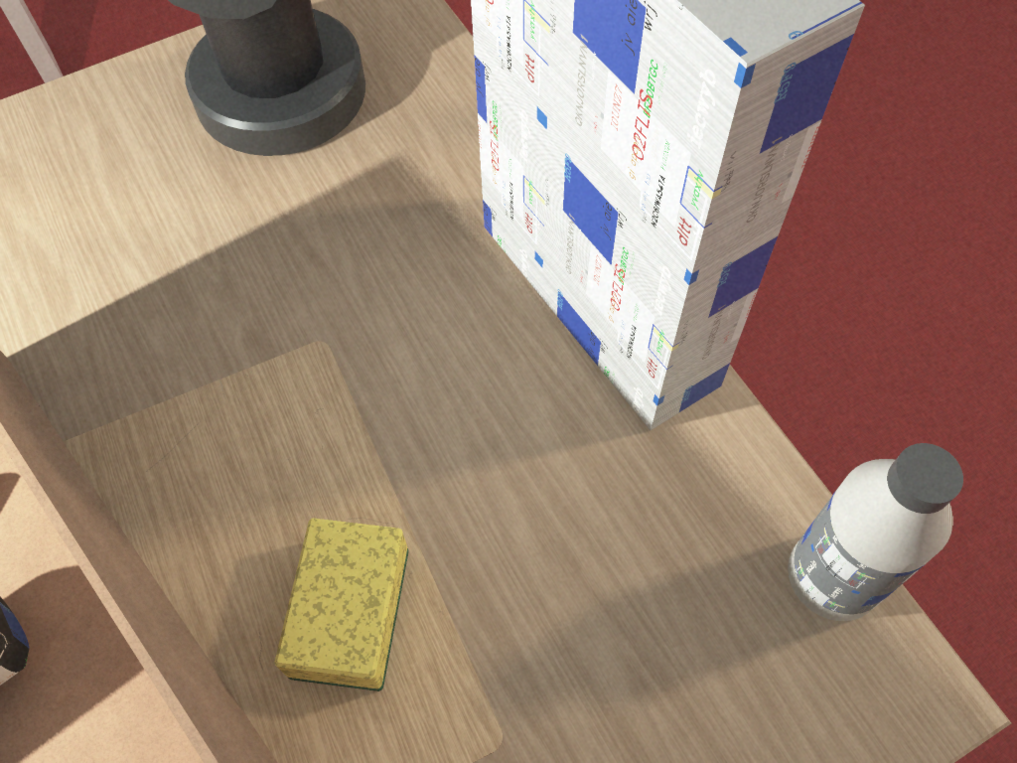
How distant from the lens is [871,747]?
525 mm

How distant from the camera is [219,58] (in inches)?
27.59

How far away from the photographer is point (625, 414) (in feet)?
2.054

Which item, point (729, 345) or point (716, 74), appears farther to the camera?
point (729, 345)

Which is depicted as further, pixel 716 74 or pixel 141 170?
pixel 141 170

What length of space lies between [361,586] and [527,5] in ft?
1.050

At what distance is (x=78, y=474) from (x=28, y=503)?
0.048m

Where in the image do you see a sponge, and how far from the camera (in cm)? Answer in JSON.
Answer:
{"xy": [344, 605], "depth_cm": 53.0}

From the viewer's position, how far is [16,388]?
1.909 feet

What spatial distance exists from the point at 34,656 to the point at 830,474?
1.124m

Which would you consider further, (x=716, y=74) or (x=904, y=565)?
(x=904, y=565)

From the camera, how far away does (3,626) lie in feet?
1.717

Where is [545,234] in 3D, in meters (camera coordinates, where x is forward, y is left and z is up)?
(0.605, -0.024, 0.093)

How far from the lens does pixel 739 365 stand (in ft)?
4.875

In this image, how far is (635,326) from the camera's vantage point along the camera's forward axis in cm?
55.7

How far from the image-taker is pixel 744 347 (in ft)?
4.926

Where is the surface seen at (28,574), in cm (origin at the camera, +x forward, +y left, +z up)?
(57.6, 28.9, -11.6)

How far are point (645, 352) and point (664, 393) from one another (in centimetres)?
3.3
